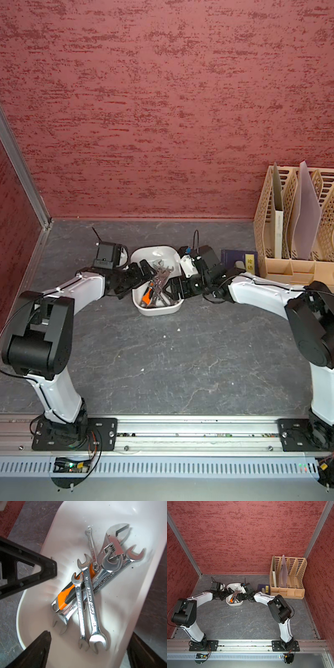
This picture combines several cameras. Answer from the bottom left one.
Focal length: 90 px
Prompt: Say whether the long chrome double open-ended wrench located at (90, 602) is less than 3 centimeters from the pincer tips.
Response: no

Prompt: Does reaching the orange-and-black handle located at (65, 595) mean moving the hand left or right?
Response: left

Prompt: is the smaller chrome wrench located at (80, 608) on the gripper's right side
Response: no

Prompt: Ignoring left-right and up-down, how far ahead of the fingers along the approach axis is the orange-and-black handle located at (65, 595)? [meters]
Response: ~0.086 meters

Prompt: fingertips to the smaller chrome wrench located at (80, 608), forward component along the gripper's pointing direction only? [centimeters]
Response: ~6.2 centimeters

